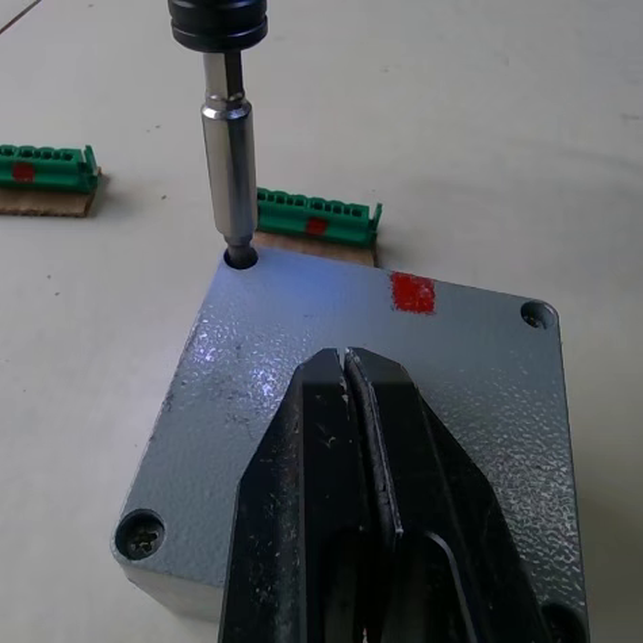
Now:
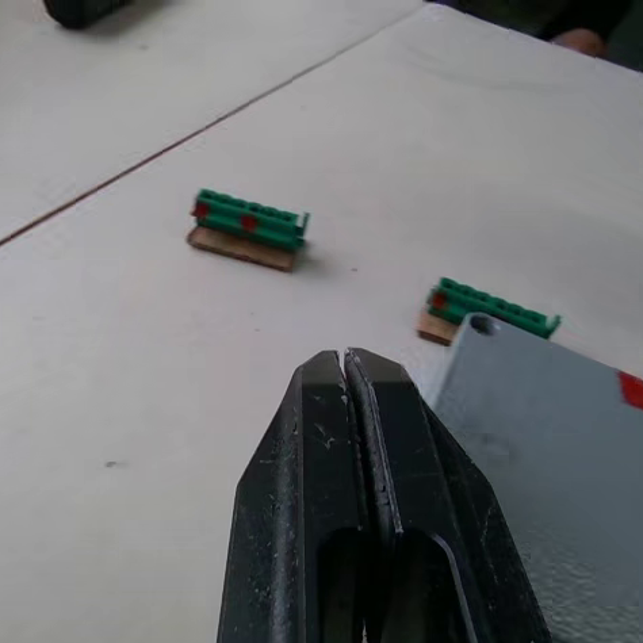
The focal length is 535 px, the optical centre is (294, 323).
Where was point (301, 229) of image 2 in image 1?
[87, 165]
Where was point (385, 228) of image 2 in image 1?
[196, 138]
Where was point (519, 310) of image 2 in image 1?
[339, 207]
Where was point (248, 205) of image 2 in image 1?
[18, 150]
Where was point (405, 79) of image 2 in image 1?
out of view
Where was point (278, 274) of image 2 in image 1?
[75, 222]
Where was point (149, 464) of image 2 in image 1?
out of view
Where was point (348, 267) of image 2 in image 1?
[157, 195]
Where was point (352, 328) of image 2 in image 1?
[166, 266]
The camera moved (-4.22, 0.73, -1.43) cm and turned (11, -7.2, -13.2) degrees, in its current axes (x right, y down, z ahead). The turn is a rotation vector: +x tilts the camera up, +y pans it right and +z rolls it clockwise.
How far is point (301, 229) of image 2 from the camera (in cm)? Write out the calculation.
In image 1: (87, 165)
Lens distortion: small
With the camera's turn undone = (87, 165) rotated by (-11, 7.2, 13.2) degrees = (194, 243)
Disparity in x = 194 - 301 = -107 px
Pixels from centre = 194 - 294 = -100 px
Depth = (focal length * move right - pixels from centre * move ahead) / disparity = (535 * (-4.22) - (-100) * (-1.43)) / (-107) = (-2257.7 - 143) / (-107) = -2400.7 / (-107) = 22.4 cm
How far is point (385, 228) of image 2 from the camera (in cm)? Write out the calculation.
In image 1: (196, 138)
Lens distortion: small
With the camera's turn undone = (196, 138) rotated by (-11, 7.2, 13.2) degrees = (298, 239)
Disparity in x = 298 - 385 = -87 px
Pixels from centre = 298 - 294 = 4 px
Depth = (focal length * move right - pixels from centre * move ahead) / disparity = (535 * (-4.22) - 4 * (-1.43)) / (-87) = (-2257.7 - (-5.72)) / (-87) = -2251.98 / (-87) = 25.9 cm
